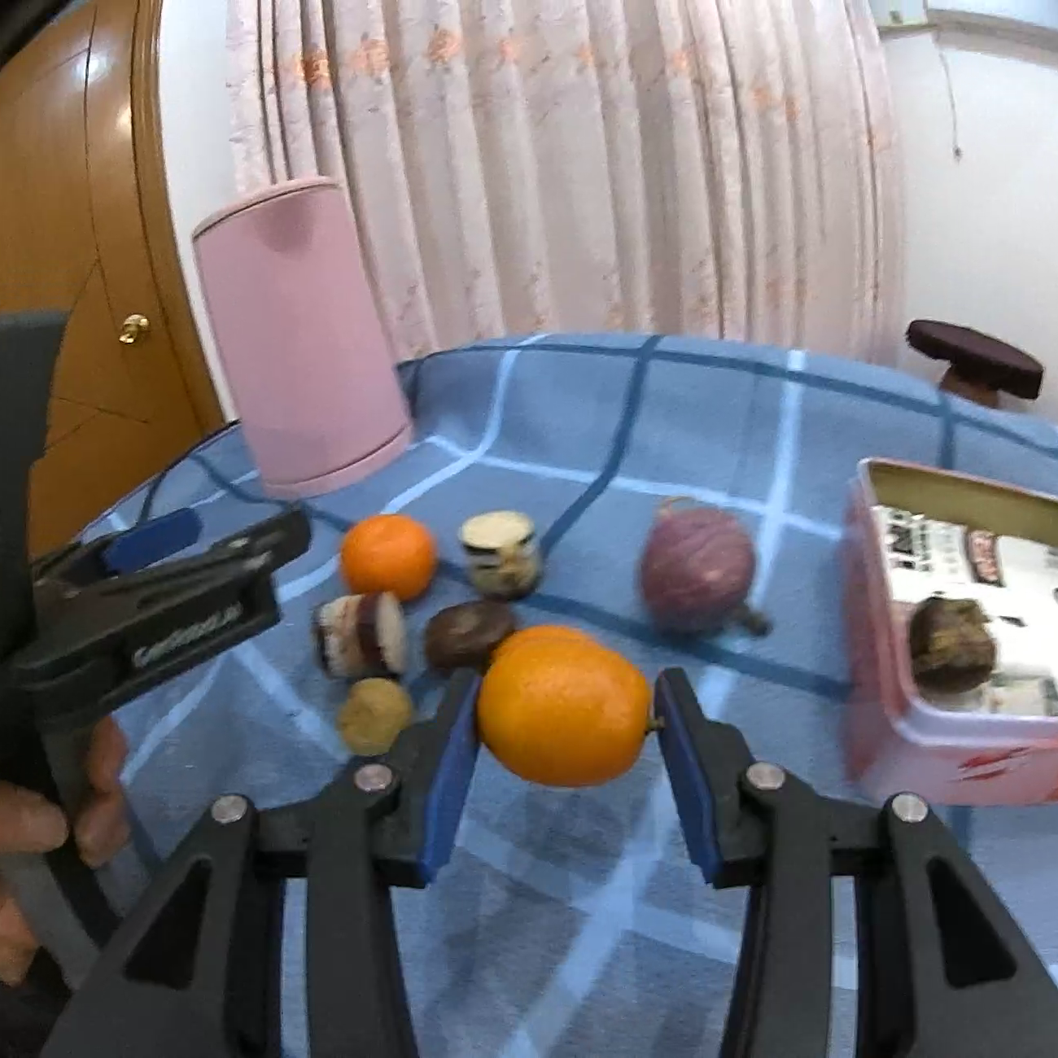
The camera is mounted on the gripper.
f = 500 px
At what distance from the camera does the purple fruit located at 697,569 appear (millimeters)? About 171 mm
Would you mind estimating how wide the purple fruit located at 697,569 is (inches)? About 1.8 in
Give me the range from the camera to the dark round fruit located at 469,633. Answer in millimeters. About 178 mm
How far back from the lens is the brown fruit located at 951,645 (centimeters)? About 13.9 cm
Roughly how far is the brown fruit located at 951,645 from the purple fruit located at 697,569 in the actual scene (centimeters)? About 10.3 cm
